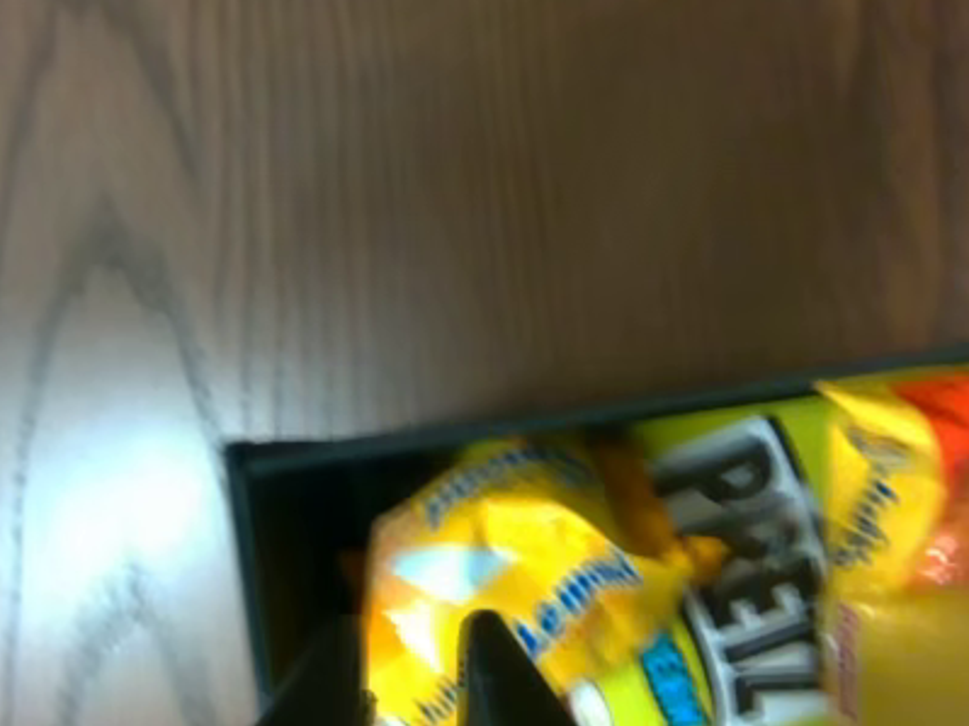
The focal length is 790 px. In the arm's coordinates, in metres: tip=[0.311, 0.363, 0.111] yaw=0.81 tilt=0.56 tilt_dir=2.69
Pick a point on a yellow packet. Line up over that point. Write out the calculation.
Yellow packet: at (533, 610)
Going straight down, the gripper lands at: (448, 611)
Gap right in the image ≈ 0.014 m
Gap up in the image ≈ 0.001 m
Image right, in the arm's axes = (cos(yaw), sin(yaw)) = (cos(0.81), sin(0.81)) = (0.689, 0.724)
Image up, in the arm's axes = (-sin(yaw), cos(yaw)) = (-0.724, 0.689)
Move = gap right × image right + gap up × image up = 0.014 × (0.689, 0.724) + 0.001 × (-0.724, 0.689) = (0.009, 0.011) m
New position = tip + move = (0.311, 0.363) + (0.009, 0.011) = (0.320, 0.374) m
Distance to move = √(0.009² + 0.011²) = 0.014 m
Lined up before the move (within 0.02 m)? 0.014 < 0.02, so yes
